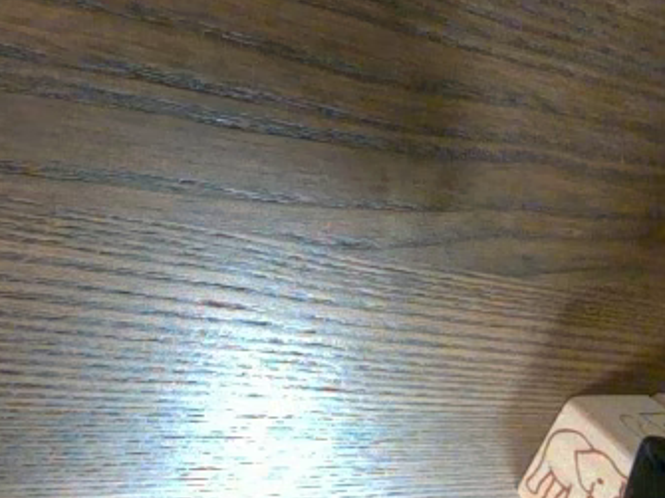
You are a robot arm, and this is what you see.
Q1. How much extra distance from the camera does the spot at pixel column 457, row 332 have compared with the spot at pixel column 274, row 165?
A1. About 3.3cm.

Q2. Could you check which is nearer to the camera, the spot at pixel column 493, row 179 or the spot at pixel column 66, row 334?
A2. The spot at pixel column 66, row 334.

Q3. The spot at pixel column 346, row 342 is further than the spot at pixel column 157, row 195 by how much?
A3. About 2.8cm.

